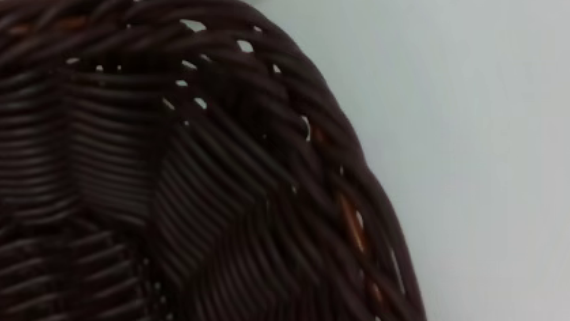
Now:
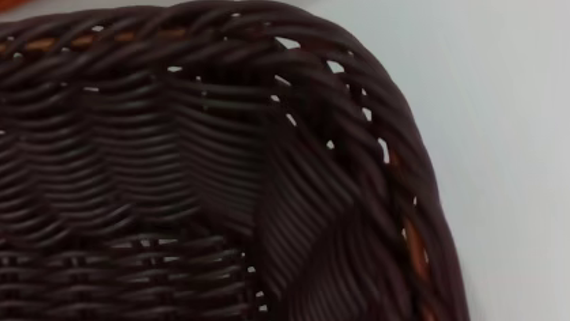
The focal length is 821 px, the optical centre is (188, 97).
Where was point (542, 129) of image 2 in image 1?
[418, 185]
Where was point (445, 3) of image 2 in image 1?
[326, 39]
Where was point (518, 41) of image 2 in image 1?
[400, 85]
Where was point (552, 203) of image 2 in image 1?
[424, 268]
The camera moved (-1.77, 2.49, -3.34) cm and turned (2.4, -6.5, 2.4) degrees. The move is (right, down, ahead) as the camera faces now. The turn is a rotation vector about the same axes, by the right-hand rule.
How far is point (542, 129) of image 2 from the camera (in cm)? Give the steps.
In image 1: (418, 185)
Lens distortion: small
With the camera's turn undone = (418, 185) rotated by (-2.4, 6.5, -2.4) degrees = (528, 212)
Shift in y = 212 - 129 = 83 px
Pixels from centre = 212 - 97 = 115 px
Depth = (focal length × move down - pixels from centre × move ahead) / shift = (821 × 2.49 - 115 × (-3.34)) / 83 = (2044.29 - (-384.1)) / 83 = 2428.39 / 83 = 29.3 cm
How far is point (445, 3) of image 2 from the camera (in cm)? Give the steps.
In image 1: (326, 39)
Lens distortion: small
With the camera's turn undone = (326, 39) rotated by (-2.4, 6.5, -2.4) degrees = (422, 65)
Shift in y = 65 - 3 = 62 px
Pixels from centre = 65 - 97 = -32 px
Depth = (focal length × move down - pixels from centre × move ahead) / shift = (821 × 2.49 - (-32) × (-3.34)) / 62 = (2044.29 - 106.88) / 62 = 1937.41 / 62 = 31.2 cm
